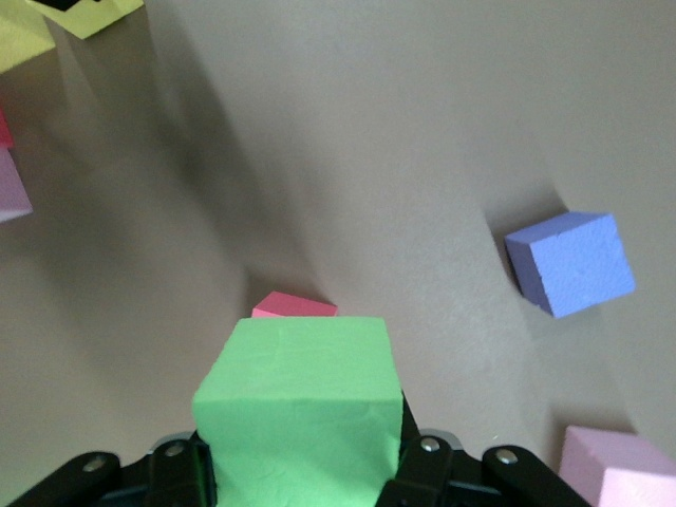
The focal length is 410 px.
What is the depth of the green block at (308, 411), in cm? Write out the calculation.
Real size ≈ 5.8 cm
Edges: (193, 411), (401, 411)
Size in the image = 401 − 193 = 208 px
Depth = focal length × real size ÷ size in the image = 410 × 5.8 ÷ 208 = 11.4 cm
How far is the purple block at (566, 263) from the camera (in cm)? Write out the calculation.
Real size ≈ 7.6 cm
Edges: (519, 280), (621, 244)
Size in the image = √((621 − 519)² + (280 − 244)²) = 108 px
Depth = focal length × real size ÷ size in the image = 410 × 7.6 ÷ 108 = 28.9 cm
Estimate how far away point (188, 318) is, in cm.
37.1
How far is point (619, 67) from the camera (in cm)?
32.2
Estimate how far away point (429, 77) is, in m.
0.333
